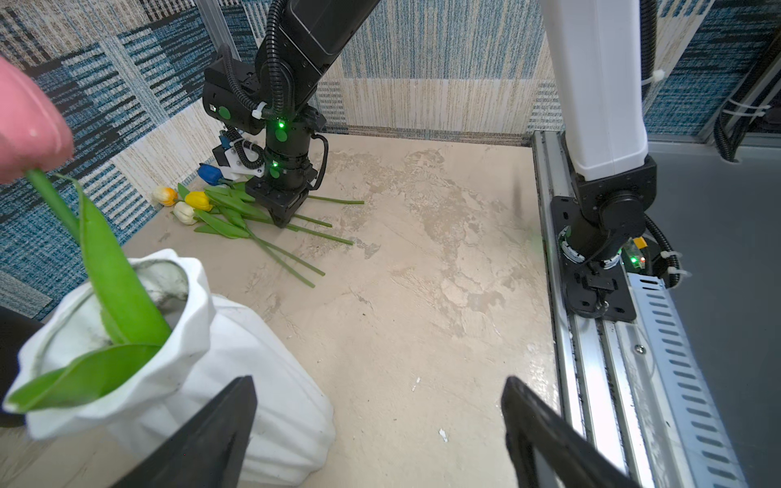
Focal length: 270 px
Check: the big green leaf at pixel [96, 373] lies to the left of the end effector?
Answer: yes
